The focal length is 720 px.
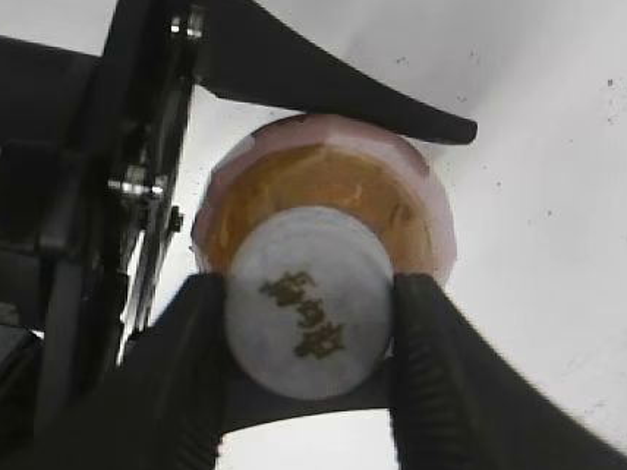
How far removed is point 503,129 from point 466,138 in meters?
0.15

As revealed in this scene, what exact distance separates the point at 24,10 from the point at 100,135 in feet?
0.70

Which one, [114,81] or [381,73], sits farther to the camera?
[381,73]

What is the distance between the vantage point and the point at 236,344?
109 millimetres

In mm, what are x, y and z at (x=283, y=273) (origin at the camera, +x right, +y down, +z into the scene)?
(-4, 5, 104)

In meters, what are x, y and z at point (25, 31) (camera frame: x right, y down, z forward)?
(-0.132, -0.093, 0.326)

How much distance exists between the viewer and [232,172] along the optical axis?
6.16 inches

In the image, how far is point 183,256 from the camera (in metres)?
0.34

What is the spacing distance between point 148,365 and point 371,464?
11.16 inches

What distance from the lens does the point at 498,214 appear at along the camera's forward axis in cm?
32.4

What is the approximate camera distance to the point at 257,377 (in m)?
0.11

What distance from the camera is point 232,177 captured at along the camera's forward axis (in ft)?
0.51

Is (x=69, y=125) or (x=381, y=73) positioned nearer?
(x=69, y=125)

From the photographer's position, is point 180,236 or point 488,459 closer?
point 488,459

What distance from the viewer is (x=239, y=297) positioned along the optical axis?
0.354 ft

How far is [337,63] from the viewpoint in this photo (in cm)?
16.4

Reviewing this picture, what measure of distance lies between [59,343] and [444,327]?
9.6 cm

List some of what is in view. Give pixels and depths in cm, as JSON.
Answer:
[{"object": "cap", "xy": [308, 309], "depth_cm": 10.3}]
